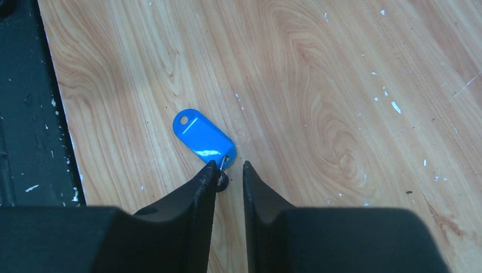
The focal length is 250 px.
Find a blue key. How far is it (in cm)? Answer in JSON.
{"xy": [203, 137], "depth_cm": 15.4}
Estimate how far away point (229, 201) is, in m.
0.152
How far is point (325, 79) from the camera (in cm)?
16.5
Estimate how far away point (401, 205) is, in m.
0.146
